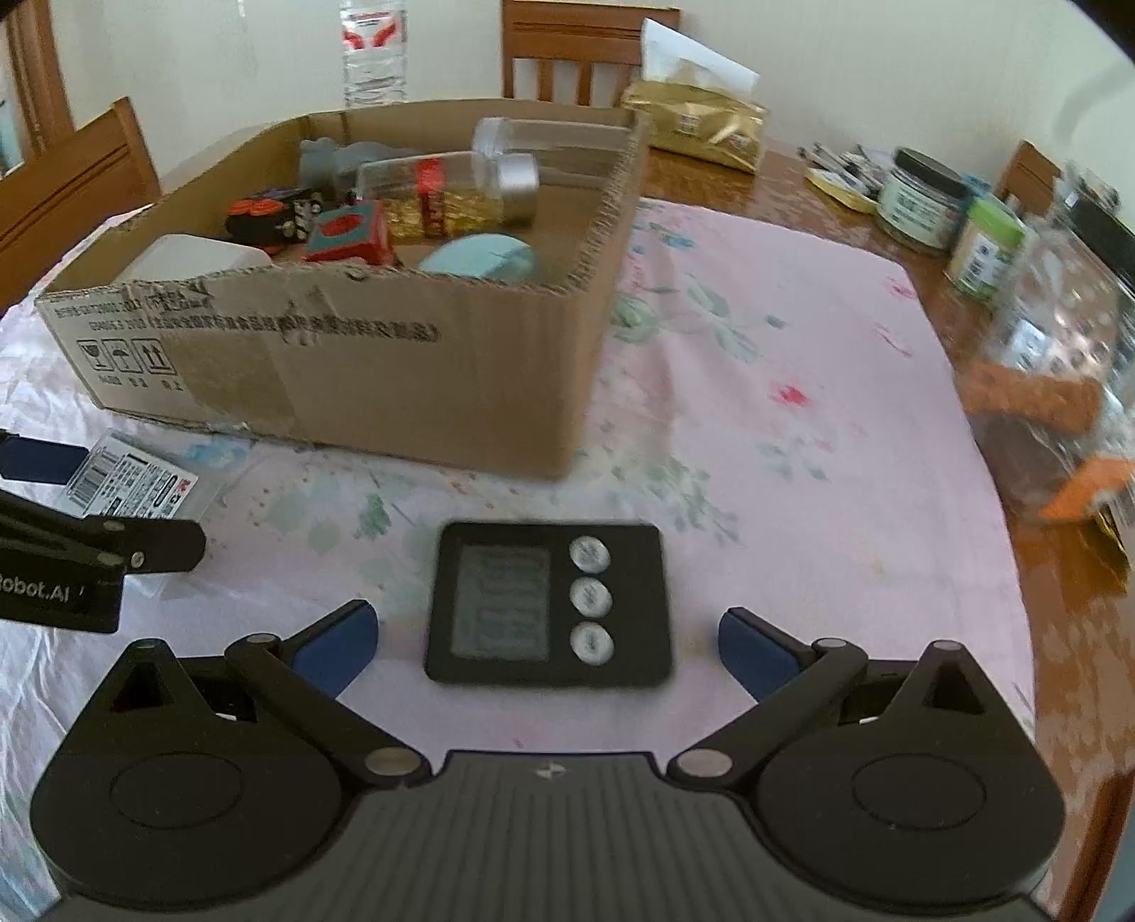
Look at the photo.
[request] As the frame is displayed, does the black digital timer sit down or up from the cardboard box at (467,372)?
A) up B) down
[reply] B
[request] If the robot picked up the cardboard box at (467,372) and carried it to the gold tissue pack, would that object end up farther from the camera or closer to it than where it started?
A) farther B) closer
[reply] A
[request] The cardboard box at (467,372) is the destination. Which way should the gold tissue pack be pushed: left or right?
A) right B) left
[reply] B
